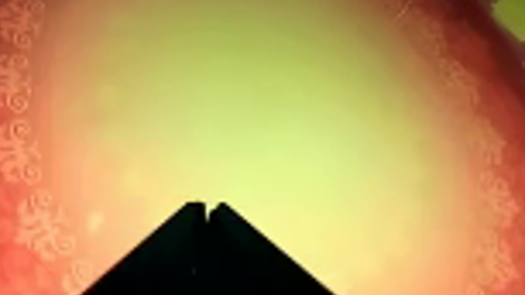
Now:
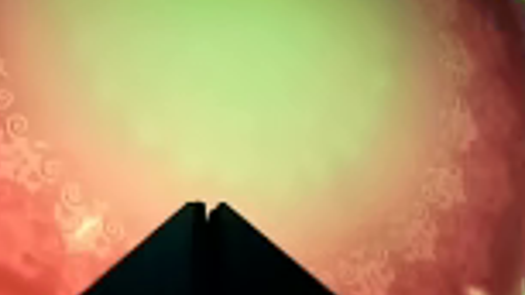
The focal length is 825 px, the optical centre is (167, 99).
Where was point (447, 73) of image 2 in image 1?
[486, 164]
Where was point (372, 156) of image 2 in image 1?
[416, 249]
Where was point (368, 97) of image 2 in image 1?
[408, 192]
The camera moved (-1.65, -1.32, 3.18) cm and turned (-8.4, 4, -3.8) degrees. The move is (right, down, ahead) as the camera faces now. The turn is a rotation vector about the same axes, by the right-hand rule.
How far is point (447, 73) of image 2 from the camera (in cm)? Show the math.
Same point in image 1: (486, 164)
Lens distortion: small
Corrected for the turn = (486, 164) rotated by (8.4, -4, 3.8) degrees = (420, 61)
Shift in x = 420 − 447 = -27 px
Pixels from centre = 420 − 167 = 253 px
Depth = (focal length × move right − pixels from centre × move ahead) / shift = (825 × (-1.65) − 253 × 3.18) / (-27) = (-1361.25 − 804.54) / (-27) = -2165.79 / (-27) = 80.2 cm
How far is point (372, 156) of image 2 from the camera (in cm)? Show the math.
Same point in image 1: (416, 249)
Lens distortion: small
Corrected for the turn = (416, 249) rotated by (8.4, -4, 3.8) degrees = (345, 139)
Shift in x = 345 − 372 = -27 px
Pixels from centre = 345 − 167 = 178 px
Depth = (focal length × move right − pixels from centre × move ahead) / shift = (825 × (-1.65) − 178 × 3.18) / (-27) = (-1361.25 − 566.04) / (-27) = -1927.29 / (-27) = 71.4 cm
